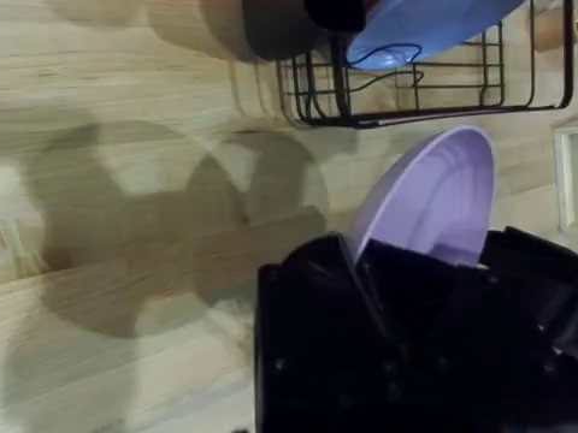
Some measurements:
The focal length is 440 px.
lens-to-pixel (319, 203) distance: 48.3 cm
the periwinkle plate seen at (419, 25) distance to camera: 47.3 cm
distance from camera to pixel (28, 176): 30.9 cm
